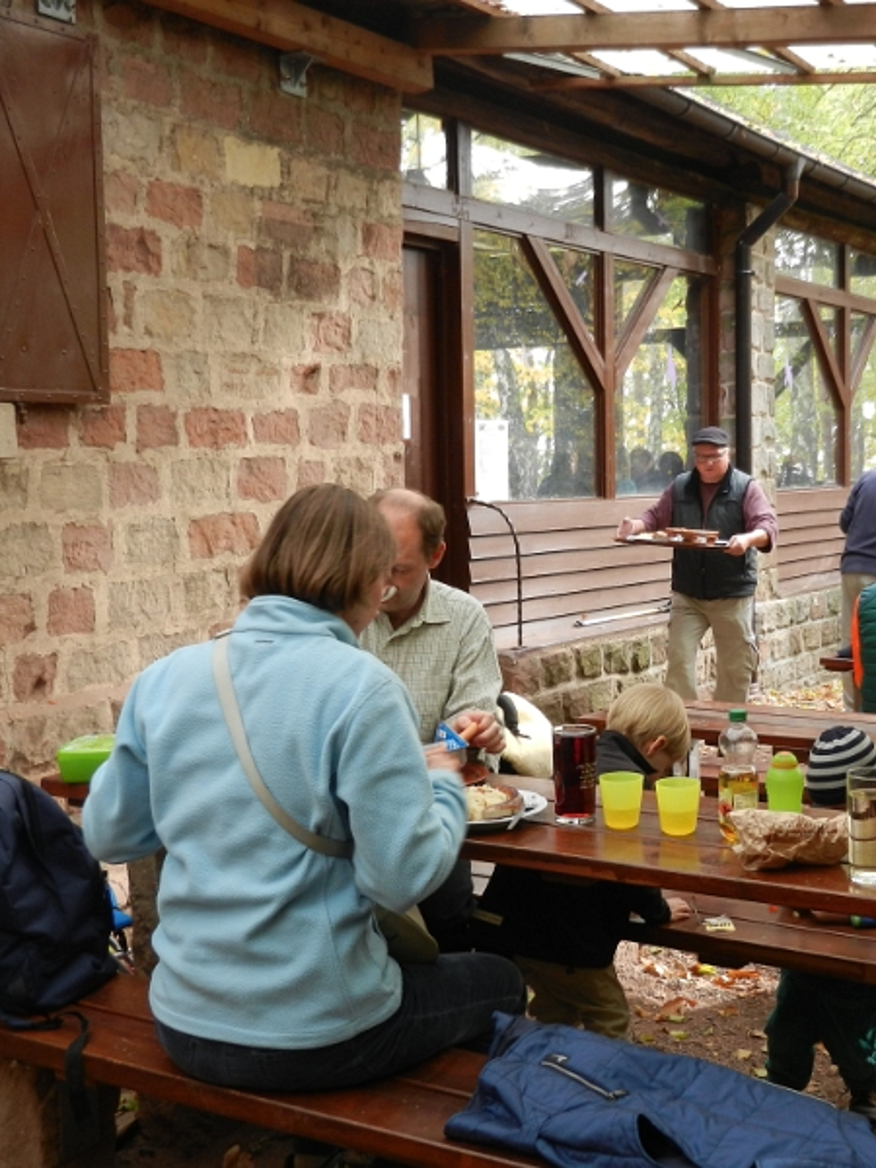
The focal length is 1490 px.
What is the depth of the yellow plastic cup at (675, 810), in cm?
339.3
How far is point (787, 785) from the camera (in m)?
3.441
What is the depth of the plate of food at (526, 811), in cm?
353.5
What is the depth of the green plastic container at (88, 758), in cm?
409.4
